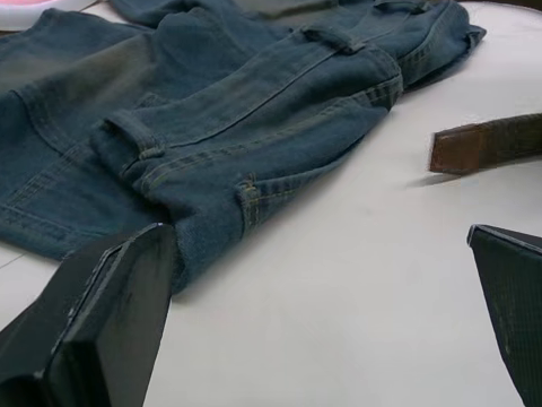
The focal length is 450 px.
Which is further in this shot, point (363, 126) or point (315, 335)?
point (363, 126)

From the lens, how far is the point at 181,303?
0.19m

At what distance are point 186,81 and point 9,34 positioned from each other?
0.747 ft

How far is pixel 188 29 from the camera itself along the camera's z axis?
398mm

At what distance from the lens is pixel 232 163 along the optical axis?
0.27 metres

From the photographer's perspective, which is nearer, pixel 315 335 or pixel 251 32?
pixel 315 335

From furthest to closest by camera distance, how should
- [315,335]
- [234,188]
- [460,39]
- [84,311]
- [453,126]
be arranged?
[460,39]
[453,126]
[234,188]
[315,335]
[84,311]

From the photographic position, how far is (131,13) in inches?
18.98

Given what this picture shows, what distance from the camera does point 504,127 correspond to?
26.6cm

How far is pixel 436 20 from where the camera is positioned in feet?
1.31

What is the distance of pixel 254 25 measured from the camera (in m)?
0.45

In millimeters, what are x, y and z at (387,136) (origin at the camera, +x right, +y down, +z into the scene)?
(81, -46, 304)

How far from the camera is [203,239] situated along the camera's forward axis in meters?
0.21

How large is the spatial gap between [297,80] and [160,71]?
0.11 metres

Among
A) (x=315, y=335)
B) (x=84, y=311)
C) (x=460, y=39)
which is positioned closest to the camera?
(x=84, y=311)

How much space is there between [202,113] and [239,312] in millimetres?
164

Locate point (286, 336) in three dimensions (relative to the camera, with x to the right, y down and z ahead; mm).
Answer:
(6, 55, 181)

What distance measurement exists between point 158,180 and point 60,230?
54 millimetres

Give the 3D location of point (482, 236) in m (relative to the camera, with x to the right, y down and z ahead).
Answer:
(0.045, 0.007, 0.092)

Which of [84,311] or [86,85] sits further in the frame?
[86,85]

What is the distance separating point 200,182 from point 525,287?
19.3 centimetres

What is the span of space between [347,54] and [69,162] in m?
0.21

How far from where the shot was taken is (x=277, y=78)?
33.7cm
